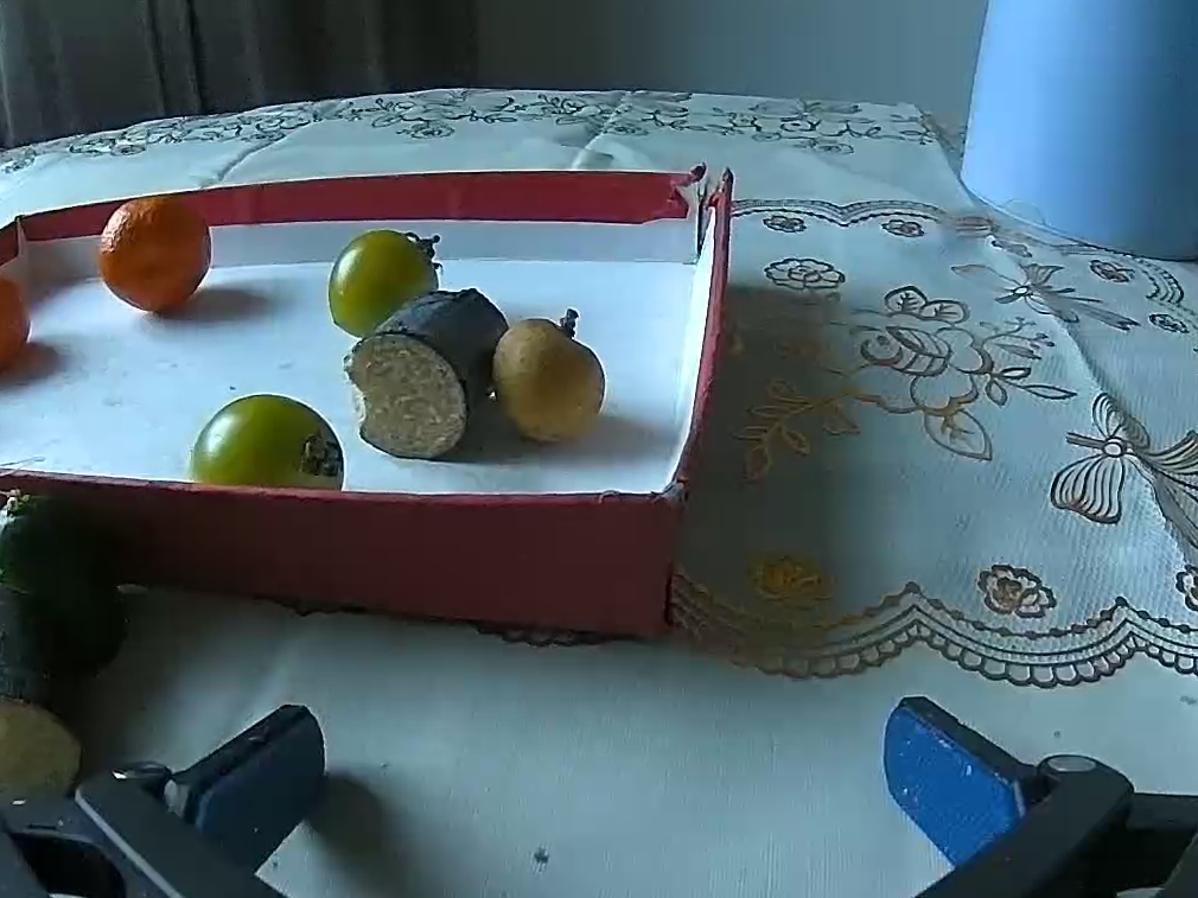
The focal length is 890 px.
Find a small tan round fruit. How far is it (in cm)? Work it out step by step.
Location: (550, 384)
Edge pixels: (536, 318), (562, 440)
Apparent size = sqrt((562 - 536)^2 + (440 - 318)^2) = 125 px
Physical size: about 3.1 cm
Depth = focal length * physical size / apparent size = 890 * 3.1 / 125 = 22.1 cm
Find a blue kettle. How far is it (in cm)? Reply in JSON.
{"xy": [1117, 127], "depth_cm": 33.4}
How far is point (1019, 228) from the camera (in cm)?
37.3
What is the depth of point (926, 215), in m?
0.373
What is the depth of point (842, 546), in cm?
19.9
